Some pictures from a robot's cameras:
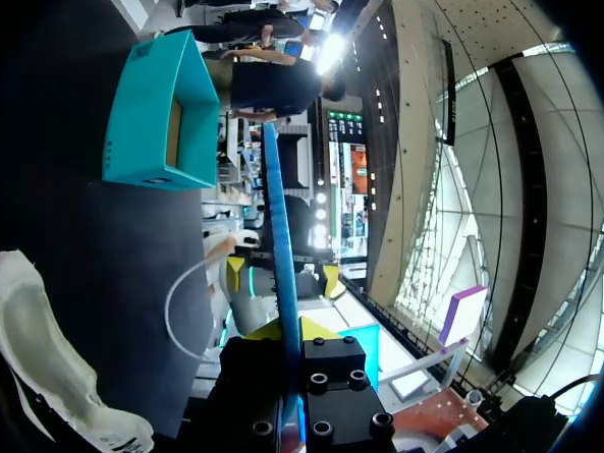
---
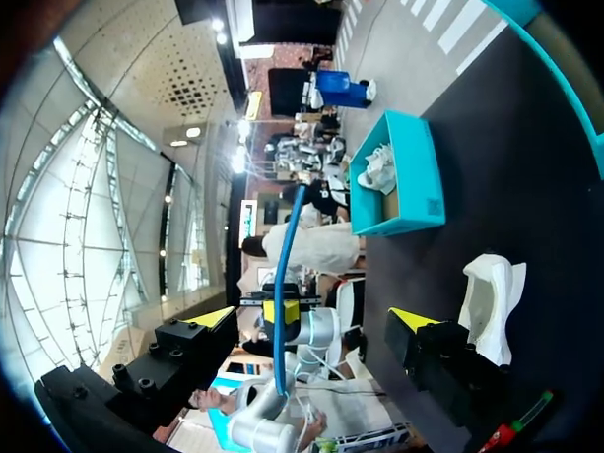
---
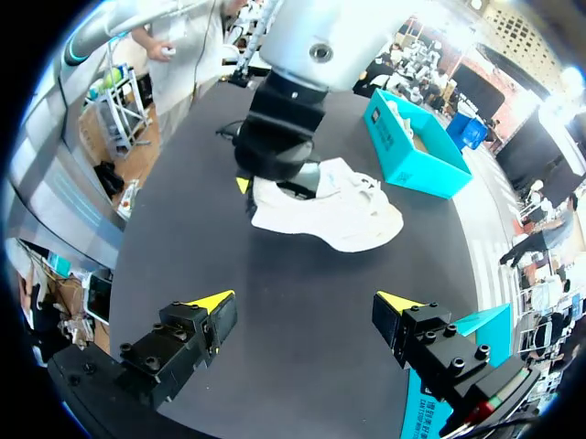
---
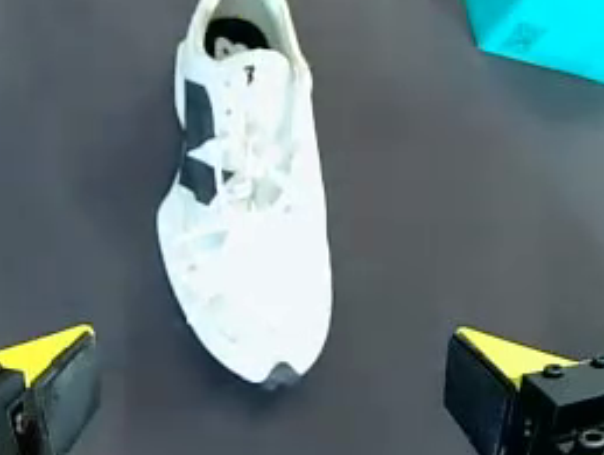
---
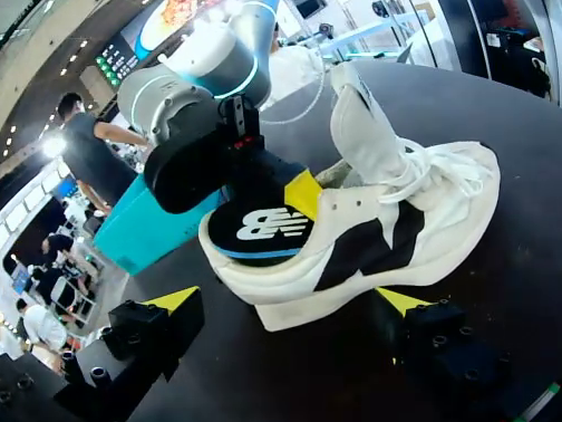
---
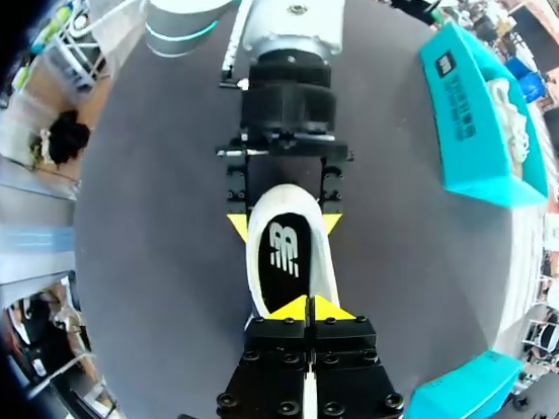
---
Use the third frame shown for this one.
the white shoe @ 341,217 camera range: 0.31 meters.
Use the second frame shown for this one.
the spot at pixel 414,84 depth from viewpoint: 1.50 meters.
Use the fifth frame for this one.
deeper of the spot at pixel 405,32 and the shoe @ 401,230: The spot at pixel 405,32.
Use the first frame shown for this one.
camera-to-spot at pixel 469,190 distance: 4.58 meters.
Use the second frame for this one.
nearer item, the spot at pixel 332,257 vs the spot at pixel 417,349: The spot at pixel 417,349.
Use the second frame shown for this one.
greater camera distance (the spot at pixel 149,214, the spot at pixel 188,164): The spot at pixel 188,164.
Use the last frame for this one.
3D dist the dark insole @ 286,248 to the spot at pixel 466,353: 0.51 meters.
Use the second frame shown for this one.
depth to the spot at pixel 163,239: 5.16 meters.
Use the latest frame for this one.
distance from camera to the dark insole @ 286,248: 0.22 meters.
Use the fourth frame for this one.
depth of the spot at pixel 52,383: 0.08 meters.
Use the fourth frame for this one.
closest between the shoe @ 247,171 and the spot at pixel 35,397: The spot at pixel 35,397.
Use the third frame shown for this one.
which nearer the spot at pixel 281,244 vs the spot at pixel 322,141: The spot at pixel 281,244.
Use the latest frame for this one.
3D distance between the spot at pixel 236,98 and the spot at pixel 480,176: 0.38 meters.
